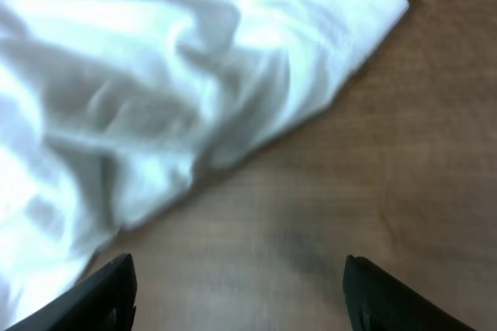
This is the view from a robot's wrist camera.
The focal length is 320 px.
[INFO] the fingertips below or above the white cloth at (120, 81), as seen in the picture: below
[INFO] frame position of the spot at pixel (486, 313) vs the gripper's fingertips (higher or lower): lower
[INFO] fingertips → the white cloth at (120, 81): 4 in
